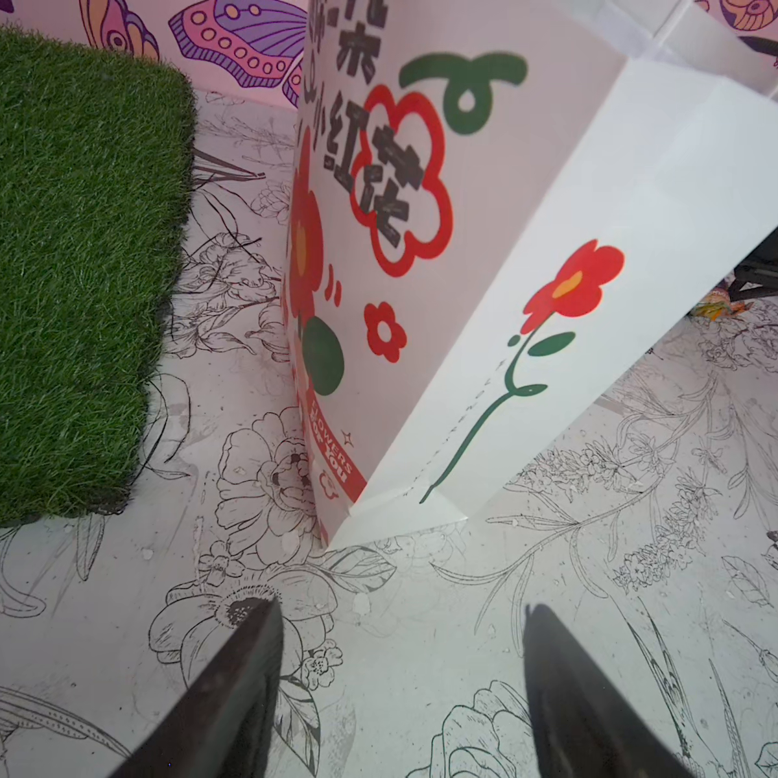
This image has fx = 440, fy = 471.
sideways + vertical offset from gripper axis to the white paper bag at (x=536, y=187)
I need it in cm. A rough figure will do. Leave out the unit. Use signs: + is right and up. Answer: (+3, +8)
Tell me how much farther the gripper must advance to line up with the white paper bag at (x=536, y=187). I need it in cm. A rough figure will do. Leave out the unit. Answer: 4
